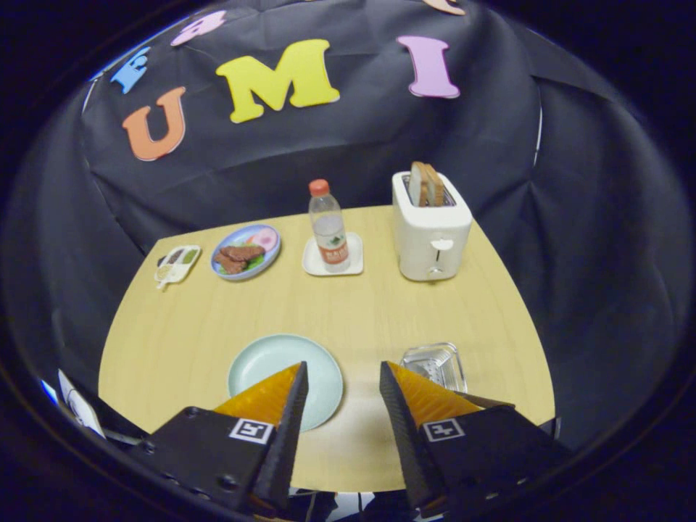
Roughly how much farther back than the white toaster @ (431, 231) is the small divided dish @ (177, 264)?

21.2cm.

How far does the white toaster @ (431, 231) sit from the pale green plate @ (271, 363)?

36.7cm.

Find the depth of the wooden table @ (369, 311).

42.2cm.

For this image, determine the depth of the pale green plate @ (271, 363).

35.1cm.

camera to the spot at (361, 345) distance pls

37.0cm.

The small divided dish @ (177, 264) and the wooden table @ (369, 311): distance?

57.9cm.

